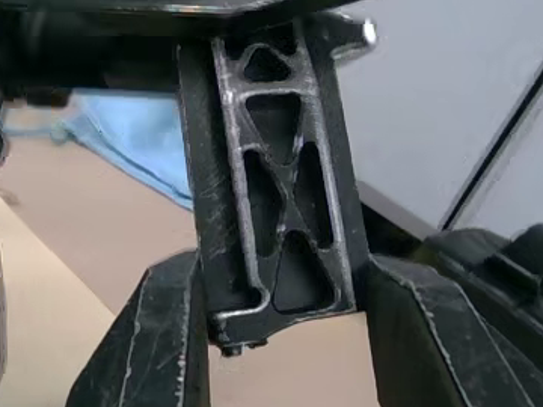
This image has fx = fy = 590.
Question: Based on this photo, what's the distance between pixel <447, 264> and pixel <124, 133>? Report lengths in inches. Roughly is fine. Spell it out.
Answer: fourteen inches

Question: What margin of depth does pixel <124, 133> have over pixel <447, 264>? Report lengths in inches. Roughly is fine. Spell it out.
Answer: five inches

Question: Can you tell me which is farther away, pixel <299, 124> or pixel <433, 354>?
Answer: pixel <299, 124>

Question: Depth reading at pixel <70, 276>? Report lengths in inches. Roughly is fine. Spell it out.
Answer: sixteen inches

